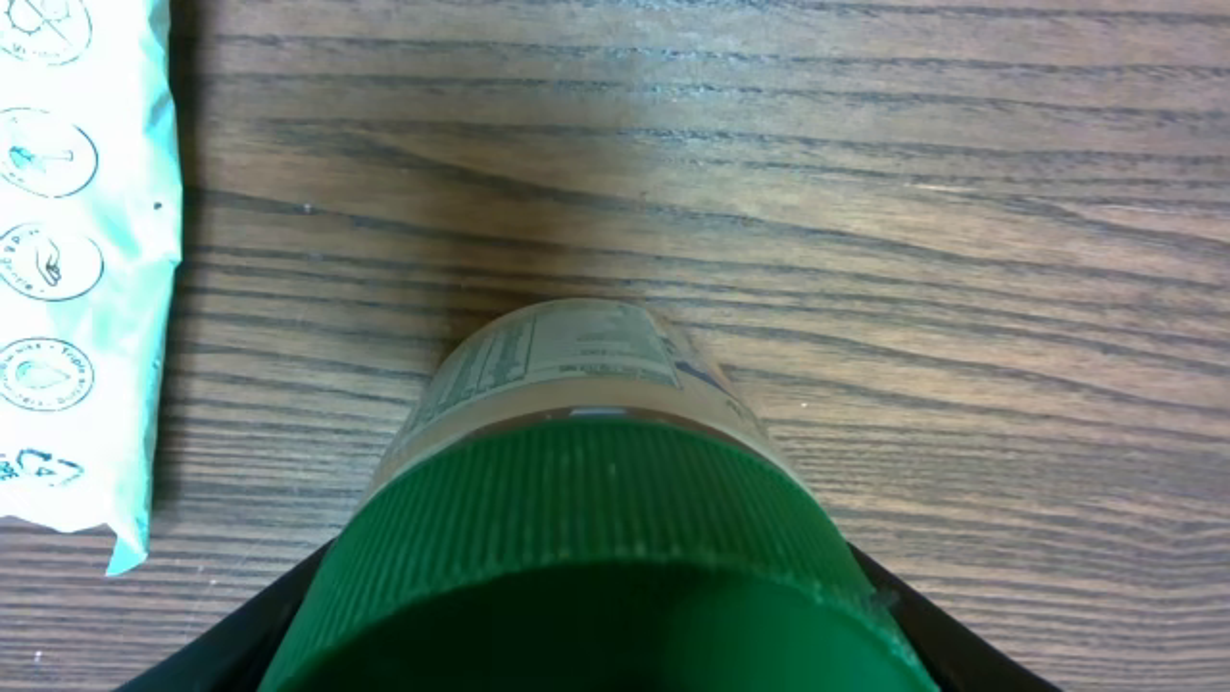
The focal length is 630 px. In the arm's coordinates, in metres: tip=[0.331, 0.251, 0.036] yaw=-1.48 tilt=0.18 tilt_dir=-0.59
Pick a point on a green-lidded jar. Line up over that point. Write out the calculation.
Green-lidded jar: at (590, 546)
Spot straight below the gripper: (588, 450)
Error right in the picture ≈ -0.004 m
Error up in the picture ≈ 0.029 m (measured parallel to the ground, though from here the point appears below the landing spot)
Picture right, in the arm's axes = (cos(yaw), sin(yaw)) = (cos(-1.48), sin(-1.48)) = (0.091, -0.996)
Picture up, in the arm's axes = (-sin(yaw), cos(yaw)) = (0.996, 0.091)
Move = error right * picture right + error up * picture up = -0.004 * (0.091, -0.996) + 0.029 * (0.996, 0.091) = (0.029, 0.007) m
Target = tip + move = (0.331, 0.251) + (0.029, 0.007) = (0.360, 0.258) m
Distance to move = sqrt(0.029^2 + 0.007^2) = 0.030 m
Lined up before moving (within 0.02 m)? 0.030 >= 0.02, so no
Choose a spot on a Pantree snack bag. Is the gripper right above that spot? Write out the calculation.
Pantree snack bag: at (91, 193)
Spot straight below the gripper: (588, 450)
Error right in the picture ≈ -0.077 m
Error up in the picture ≈ 0.055 m
Picture right, in the arm's axes = (cos(yaw), sin(yaw)) = (cos(-1.48), sin(-1.48)) = (0.091, -0.996)
Picture up, in the arm's axes = (-sin(yaw), cos(yaw)) = (0.996, 0.091)
Move = error right * picture right + error up * picture up = -0.077 * (0.091, -0.996) + 0.055 * (0.996, 0.091) = (0.048, 0.082) m
Target = tip + move = (0.331, 0.251) + (0.048, 0.082) = (0.379, 0.333) m
Distance to move = sqrt(0.048^2 + 0.082^2) = 0.095 m
Lined up (within 0.02 m)? 0.095 >= 0.02, so no
